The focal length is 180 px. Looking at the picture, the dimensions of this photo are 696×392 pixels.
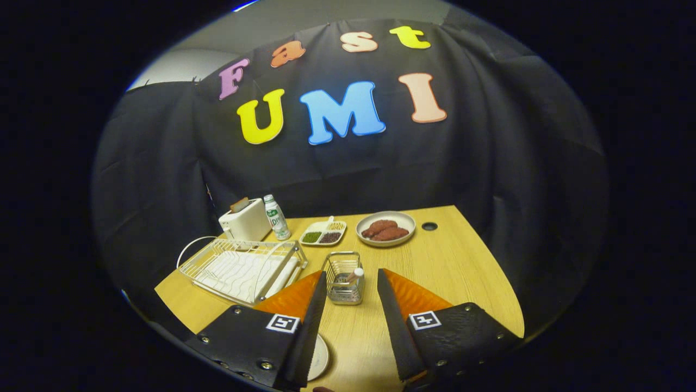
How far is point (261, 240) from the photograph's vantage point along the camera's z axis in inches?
25.19

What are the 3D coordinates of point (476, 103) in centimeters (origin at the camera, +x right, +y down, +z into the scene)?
(54.6, -50.6, 52.3)

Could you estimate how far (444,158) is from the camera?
690mm

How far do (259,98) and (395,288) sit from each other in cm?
102.4

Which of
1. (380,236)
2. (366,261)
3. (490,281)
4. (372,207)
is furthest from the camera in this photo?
(372,207)

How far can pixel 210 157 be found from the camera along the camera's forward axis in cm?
80.0

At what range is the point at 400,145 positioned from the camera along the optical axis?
707 mm

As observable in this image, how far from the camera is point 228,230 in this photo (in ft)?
1.709

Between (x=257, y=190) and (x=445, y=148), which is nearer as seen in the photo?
(x=445, y=148)

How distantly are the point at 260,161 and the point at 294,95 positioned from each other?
41.8 centimetres

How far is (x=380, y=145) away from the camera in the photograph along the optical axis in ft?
2.364

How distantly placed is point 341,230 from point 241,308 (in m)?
0.573

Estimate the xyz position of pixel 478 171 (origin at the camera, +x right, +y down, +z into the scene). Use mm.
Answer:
(579, -165, 663)

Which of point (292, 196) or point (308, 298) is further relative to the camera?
point (292, 196)

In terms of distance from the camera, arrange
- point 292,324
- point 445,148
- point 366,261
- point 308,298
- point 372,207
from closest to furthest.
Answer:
point 292,324 < point 308,298 < point 366,261 < point 445,148 < point 372,207

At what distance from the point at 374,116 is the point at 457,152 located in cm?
40.9

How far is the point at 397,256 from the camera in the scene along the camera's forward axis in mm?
459

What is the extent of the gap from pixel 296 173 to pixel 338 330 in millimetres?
747

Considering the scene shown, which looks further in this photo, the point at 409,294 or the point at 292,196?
the point at 292,196

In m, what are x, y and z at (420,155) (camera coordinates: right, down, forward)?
(0.290, -0.236, 0.711)

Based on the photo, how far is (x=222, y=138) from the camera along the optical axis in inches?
29.79

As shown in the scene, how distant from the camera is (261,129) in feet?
2.420

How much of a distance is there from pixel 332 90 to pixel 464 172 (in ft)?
2.413
